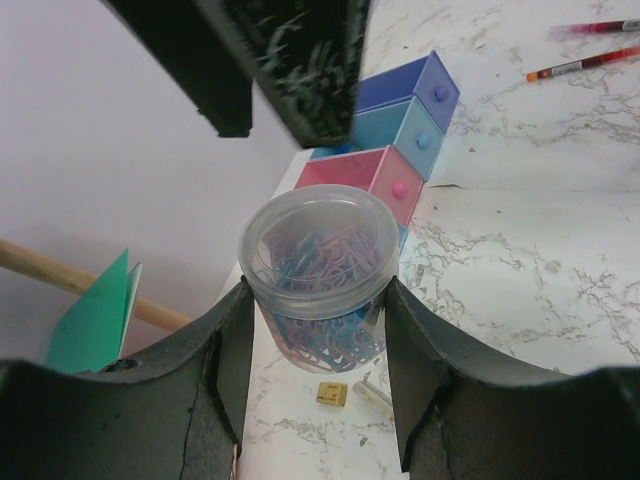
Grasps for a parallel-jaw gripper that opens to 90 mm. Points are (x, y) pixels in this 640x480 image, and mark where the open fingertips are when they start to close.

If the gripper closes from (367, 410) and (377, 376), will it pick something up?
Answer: Yes

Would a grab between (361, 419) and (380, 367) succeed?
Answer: Yes

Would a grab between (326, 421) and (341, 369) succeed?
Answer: Yes

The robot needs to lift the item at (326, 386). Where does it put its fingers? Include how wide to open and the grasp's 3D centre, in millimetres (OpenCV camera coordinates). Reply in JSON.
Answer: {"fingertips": [[330, 416], [337, 375]], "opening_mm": 44, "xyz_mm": [9, 170, 433]}

